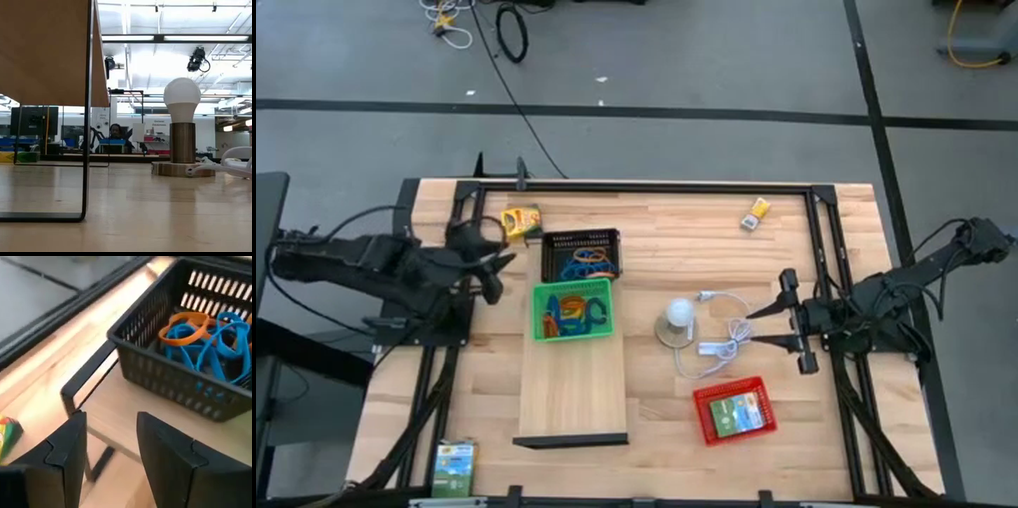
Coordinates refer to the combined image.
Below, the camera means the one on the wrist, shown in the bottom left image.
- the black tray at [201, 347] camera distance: 22.7 cm.
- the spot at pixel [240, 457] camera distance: 18.5 cm.
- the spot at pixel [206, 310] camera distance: 25.7 cm.
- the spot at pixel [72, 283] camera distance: 222.0 cm.
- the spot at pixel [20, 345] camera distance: 39.9 cm.
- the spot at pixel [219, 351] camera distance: 22.1 cm.
